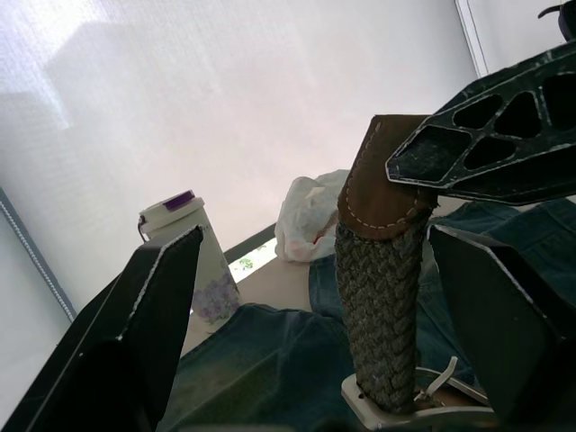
Between the spot at (50, 369) and the spot at (400, 306), how much farther out is the latter? No need to be exact.
Answer: 2 inches.
For the log: distance between the spot at (50, 369) and the spot at (536, 190)? No need to be exact.
Answer: 4 inches.
So how far is the braided belt at pixel (378, 315) from the spot at (517, 197)? No need to be exact.
Answer: 2 inches.
Can you measure the spot at (423, 406) to the spot at (400, 306)? No need to be exact.
Answer: 2 inches.
Please report the distance between the lens and the braided belt at pixel (378, 315). No need to be exact.
Answer: 5 inches.
Say whether the spot at (536, 190) sits closer to the lens than the spot at (423, 406) does. Write 1 for yes and 0 for no.
Answer: 1
Which object, the spot at (107, 157) or the spot at (327, 222), has more distance to the camera?
Answer: The spot at (107, 157).
Estimate how far from the lens the spot at (517, 197) is. No need to be exact.
Answer: 3 inches.
